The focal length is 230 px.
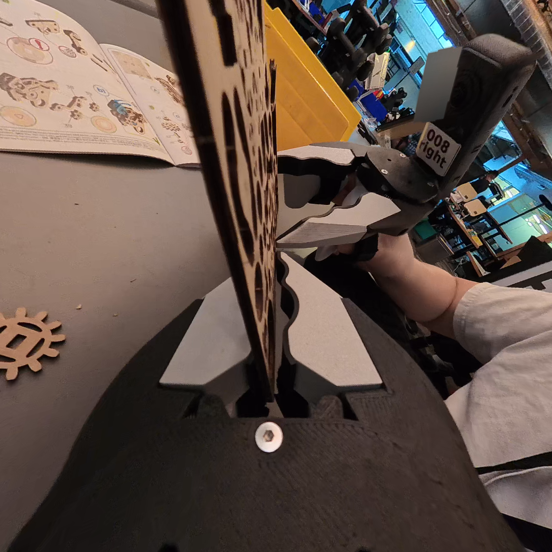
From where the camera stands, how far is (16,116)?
138 millimetres

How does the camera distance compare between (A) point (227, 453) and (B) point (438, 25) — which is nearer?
(A) point (227, 453)

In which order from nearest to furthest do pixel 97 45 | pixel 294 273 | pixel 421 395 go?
pixel 421 395
pixel 294 273
pixel 97 45

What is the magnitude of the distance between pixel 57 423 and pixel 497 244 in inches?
253.13

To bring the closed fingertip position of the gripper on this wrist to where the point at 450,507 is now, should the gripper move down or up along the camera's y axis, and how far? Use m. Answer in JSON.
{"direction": "down", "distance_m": 0.055}

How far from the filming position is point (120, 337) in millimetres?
122

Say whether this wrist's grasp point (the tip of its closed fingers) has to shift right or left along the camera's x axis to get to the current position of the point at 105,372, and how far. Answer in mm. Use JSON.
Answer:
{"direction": "left", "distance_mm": 82}

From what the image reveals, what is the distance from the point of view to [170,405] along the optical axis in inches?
2.35

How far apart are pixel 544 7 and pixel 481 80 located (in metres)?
6.504

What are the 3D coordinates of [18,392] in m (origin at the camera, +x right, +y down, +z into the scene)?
(-0.102, 0.046, 0.092)

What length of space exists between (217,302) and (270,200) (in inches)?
2.13

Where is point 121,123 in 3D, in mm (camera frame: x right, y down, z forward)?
(-120, -119, 180)

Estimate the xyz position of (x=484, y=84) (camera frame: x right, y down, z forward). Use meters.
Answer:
(0.128, -0.117, 0.142)

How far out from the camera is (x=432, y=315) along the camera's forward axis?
38.8 centimetres

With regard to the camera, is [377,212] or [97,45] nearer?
[377,212]

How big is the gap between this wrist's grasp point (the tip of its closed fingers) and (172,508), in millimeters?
126

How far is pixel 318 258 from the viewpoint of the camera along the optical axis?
0.200m

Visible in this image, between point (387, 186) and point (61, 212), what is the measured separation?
0.225m

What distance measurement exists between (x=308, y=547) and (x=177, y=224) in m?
0.184

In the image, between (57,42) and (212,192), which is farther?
(57,42)

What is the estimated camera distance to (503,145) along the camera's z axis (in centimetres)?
491.3

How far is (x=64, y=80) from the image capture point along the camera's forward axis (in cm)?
16.5

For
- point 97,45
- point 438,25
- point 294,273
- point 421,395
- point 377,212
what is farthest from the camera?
point 438,25

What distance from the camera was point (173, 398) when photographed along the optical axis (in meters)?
0.061

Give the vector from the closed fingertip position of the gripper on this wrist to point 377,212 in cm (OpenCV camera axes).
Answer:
(7.6, -3.3, 2.0)

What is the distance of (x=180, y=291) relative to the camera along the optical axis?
0.156 m

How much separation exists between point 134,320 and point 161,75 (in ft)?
0.913
